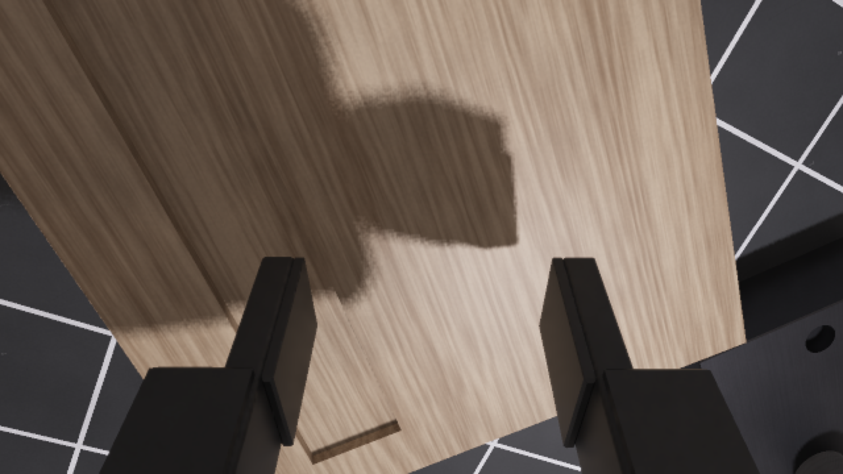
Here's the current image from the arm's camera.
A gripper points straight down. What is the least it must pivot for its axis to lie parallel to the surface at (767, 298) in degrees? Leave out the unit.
0
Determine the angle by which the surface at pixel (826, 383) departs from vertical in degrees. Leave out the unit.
90
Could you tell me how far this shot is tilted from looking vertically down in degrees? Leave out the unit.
22
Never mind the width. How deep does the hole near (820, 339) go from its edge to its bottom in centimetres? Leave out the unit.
0.5
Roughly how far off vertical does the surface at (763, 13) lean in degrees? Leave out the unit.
90
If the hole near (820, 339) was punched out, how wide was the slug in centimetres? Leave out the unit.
1.1
